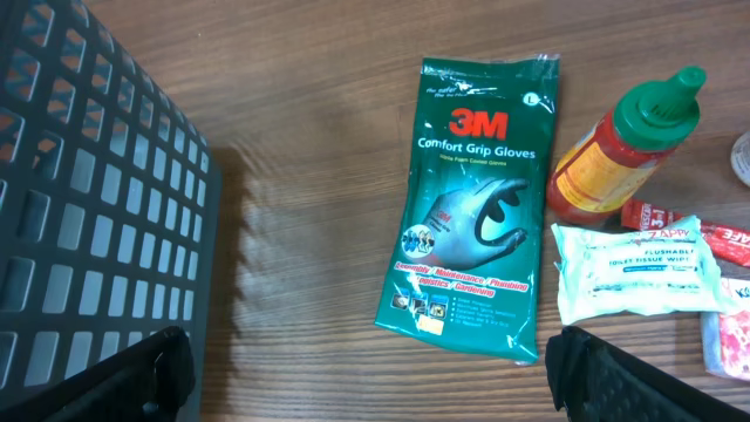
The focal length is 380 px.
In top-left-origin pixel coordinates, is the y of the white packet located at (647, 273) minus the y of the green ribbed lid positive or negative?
Positive.

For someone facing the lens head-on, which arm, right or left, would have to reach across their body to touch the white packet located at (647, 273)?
Right.

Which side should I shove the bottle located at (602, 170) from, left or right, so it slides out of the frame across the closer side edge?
Left.

